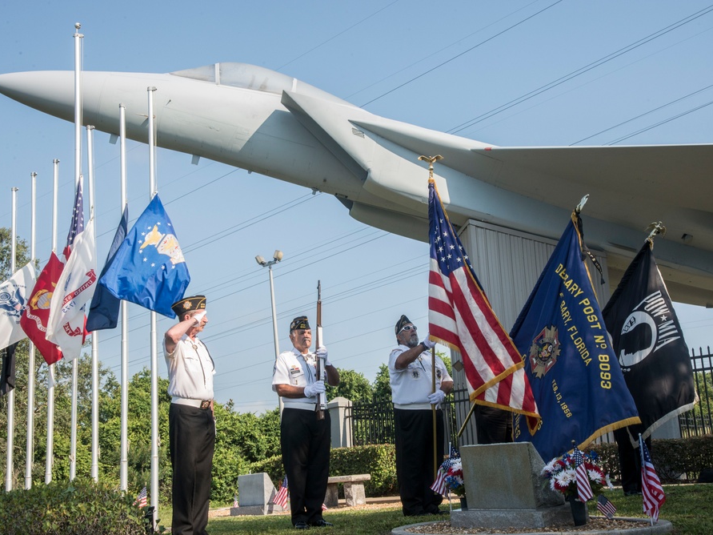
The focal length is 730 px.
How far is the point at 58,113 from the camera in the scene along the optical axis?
34.6 feet

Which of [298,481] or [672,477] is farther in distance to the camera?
[672,477]

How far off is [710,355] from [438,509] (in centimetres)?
759

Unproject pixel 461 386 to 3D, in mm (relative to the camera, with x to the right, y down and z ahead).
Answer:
(1720, 1950, 11974)

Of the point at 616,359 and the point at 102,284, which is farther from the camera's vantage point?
the point at 102,284

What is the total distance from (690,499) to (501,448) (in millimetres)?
2778

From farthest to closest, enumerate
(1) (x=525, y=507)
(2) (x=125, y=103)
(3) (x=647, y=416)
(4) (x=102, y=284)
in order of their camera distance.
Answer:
(2) (x=125, y=103) > (4) (x=102, y=284) > (3) (x=647, y=416) > (1) (x=525, y=507)

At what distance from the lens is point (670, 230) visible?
1224 cm

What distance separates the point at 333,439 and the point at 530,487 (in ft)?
37.1

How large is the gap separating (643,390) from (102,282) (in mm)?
5368

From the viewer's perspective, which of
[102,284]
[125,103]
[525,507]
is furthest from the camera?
[125,103]

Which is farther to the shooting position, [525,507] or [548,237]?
[548,237]

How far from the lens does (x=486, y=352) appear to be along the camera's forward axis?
582 centimetres

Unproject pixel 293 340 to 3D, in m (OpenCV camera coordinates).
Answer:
(-0.60, 0.70, 6.95)

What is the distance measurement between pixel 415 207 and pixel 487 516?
6.85 metres

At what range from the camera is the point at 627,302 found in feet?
21.1

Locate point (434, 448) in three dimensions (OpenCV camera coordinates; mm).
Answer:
(691, 1591, 6431)

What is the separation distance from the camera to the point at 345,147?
35.9 feet

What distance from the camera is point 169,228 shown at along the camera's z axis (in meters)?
8.23

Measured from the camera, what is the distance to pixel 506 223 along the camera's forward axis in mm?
11603

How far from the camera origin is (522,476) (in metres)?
5.04

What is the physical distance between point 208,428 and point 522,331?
110 inches

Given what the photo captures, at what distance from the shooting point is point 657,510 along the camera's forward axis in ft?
16.0
